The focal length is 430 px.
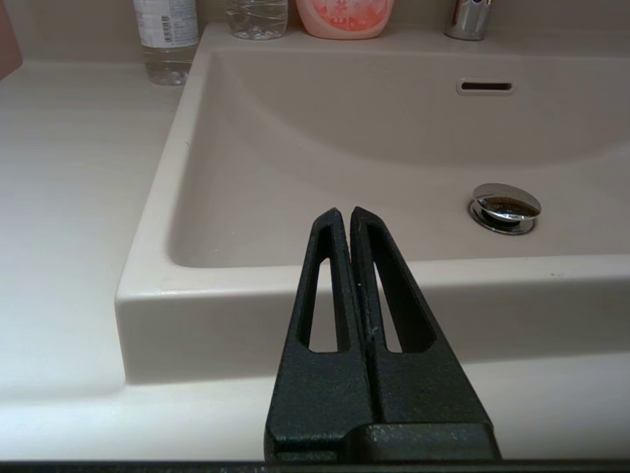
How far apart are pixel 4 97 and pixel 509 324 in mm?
483

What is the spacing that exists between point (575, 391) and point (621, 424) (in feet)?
0.065

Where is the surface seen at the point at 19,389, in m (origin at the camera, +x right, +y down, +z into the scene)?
(-0.132, 0.068, 0.186)

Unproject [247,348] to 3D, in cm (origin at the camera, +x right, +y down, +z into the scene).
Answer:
(-2.9, 4.7, 17.9)

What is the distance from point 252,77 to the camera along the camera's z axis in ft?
1.393

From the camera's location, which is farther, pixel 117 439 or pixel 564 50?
pixel 564 50

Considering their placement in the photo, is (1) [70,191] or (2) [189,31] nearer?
(1) [70,191]

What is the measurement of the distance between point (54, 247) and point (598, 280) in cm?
28.9

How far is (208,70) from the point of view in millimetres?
353

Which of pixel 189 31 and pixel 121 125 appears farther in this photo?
pixel 189 31

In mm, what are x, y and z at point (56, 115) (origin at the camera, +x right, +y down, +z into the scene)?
(-240, -112, 391)

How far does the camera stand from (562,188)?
1.516 ft

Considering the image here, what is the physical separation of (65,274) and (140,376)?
3.89 inches

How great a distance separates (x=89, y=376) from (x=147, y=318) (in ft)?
0.199

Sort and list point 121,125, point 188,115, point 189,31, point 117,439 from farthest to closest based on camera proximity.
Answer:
point 189,31 > point 121,125 > point 188,115 > point 117,439

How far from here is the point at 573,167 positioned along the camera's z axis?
0.493 meters

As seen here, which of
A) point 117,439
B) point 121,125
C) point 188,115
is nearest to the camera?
point 117,439

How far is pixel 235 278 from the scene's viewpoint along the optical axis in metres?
0.166

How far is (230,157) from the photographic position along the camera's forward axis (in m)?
0.343

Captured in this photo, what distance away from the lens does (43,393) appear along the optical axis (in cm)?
18.4

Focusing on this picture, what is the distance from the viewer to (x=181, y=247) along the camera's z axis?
19.2 cm

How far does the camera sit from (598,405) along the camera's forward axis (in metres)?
0.190

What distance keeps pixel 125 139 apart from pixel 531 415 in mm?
351
